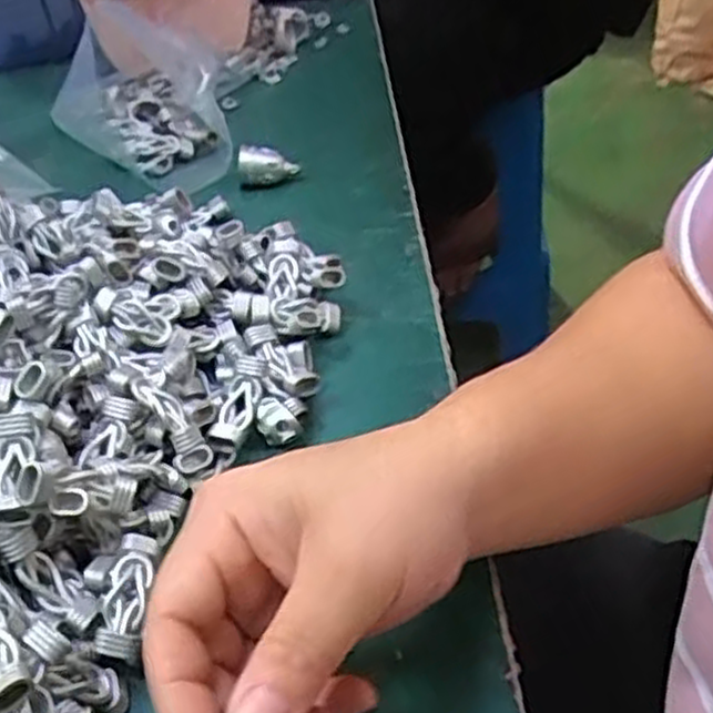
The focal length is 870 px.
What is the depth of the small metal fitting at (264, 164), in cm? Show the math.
Opposite edges: (236, 165), (300, 170)
Physical size ≈ 4.0 cm
Size in pixels = √((300 − 236)² + (170 − 165)²) = 64 px
Depth = focal length × physical size ÷ size in pixels = 870 × 4.0 ÷ 64 = 54.4 cm
